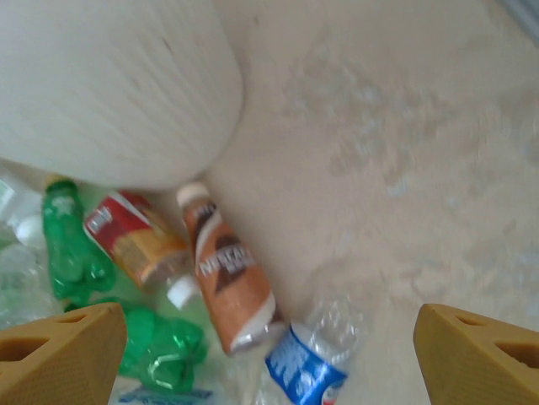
### If the blue label at (307, 359) started tipping sideways toward the brown-labelled bottle at (223, 278), which side of the blue label at (307, 359), left or right as the camera sees it, would need a brace? Format: JSON
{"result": "left"}

### Tallying items from right to left across the image, does the blue label at (307, 359) get tallied before the brown-labelled bottle at (223, 278)? Format: JSON
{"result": "yes"}

### If you slide a sheet of paper down over the printed photo from its top edge, which of the brown-labelled bottle at (223, 278) or the blue label at (307, 359) gets hidden first? Format: JSON
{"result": "the brown-labelled bottle"}

### Suppose a haze effect is added that grows stronger toward the bottom of the picture; which of the blue label at (307, 359) or the brown-labelled bottle at (223, 278) looks hazier? Format: JSON
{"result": "the blue label"}

